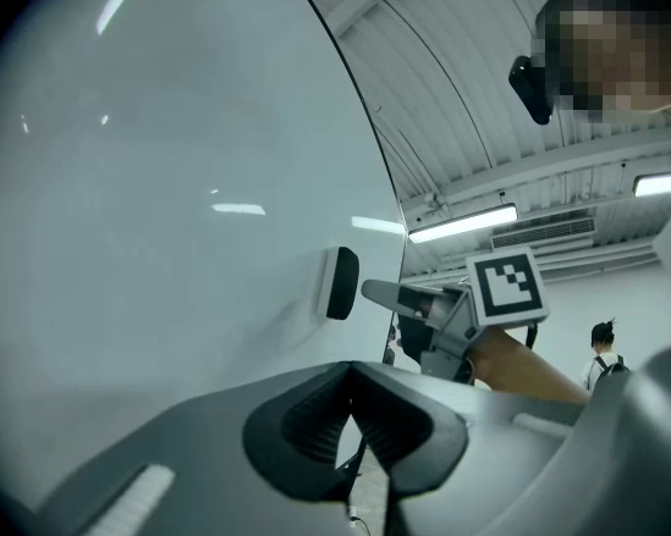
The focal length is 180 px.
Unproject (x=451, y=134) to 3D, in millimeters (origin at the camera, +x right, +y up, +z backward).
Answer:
(838, 1011, -1053)

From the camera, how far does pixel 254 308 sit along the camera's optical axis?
17.7 centimetres

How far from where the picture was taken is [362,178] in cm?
36.6

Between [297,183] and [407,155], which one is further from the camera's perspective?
[407,155]

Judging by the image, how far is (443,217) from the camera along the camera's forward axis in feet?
5.591

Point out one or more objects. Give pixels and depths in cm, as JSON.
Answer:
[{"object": "eraser", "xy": [341, 285], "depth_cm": 27.2}]

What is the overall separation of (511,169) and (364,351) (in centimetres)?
167.0

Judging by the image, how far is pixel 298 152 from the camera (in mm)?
213

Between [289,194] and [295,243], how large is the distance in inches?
2.29

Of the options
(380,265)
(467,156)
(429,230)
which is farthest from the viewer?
(429,230)

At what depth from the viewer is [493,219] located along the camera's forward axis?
1.188 meters

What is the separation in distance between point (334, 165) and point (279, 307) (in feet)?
0.761

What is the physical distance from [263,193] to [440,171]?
170.3cm

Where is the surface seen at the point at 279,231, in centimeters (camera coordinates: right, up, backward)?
(-6.2, 4.1, -20.0)

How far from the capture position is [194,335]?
127 mm

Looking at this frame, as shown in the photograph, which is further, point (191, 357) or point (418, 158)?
point (418, 158)

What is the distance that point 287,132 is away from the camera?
0.193 metres

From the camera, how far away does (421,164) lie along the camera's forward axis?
117.0cm
